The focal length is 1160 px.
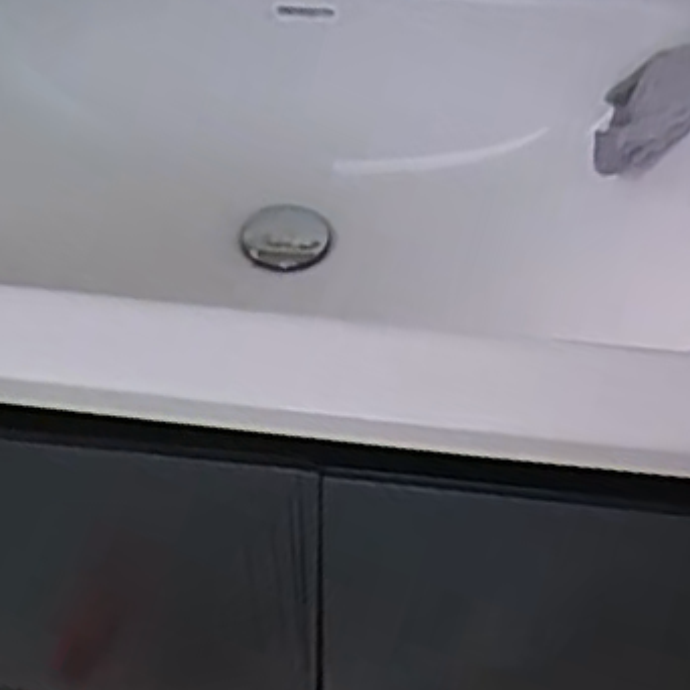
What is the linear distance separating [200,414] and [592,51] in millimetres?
431

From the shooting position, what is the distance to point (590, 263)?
90.1 cm

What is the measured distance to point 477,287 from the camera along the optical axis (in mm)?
952

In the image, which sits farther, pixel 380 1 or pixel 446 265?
pixel 446 265

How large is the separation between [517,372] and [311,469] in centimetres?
12.9

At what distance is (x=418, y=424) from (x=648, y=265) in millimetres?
331

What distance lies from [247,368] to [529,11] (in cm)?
39.6

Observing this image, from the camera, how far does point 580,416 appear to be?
60.8cm

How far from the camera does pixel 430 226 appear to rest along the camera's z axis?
950mm

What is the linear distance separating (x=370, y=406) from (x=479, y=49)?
0.376m

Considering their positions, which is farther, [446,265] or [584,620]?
[446,265]

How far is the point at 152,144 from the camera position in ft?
3.062

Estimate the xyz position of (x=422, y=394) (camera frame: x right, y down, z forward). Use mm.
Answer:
(40, 26, 610)

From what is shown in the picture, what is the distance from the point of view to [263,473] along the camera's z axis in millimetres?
682

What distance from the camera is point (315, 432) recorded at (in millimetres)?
620

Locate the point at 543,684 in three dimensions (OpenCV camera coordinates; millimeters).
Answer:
(156, 267, 909)

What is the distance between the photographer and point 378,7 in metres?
0.872

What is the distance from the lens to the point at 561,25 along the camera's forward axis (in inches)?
34.11

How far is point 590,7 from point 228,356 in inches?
16.50

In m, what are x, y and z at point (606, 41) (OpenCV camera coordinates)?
(0.185, -0.215, 0.863)
